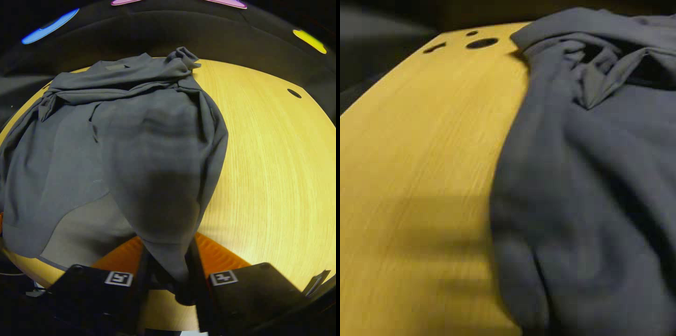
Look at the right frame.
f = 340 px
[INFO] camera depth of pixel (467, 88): 36.6 cm.
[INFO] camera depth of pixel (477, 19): 62.1 cm.
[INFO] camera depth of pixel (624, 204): 17.5 cm.
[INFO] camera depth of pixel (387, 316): 15.7 cm.
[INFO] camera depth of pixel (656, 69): 26.7 cm.
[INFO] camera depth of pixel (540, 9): 57.6 cm.
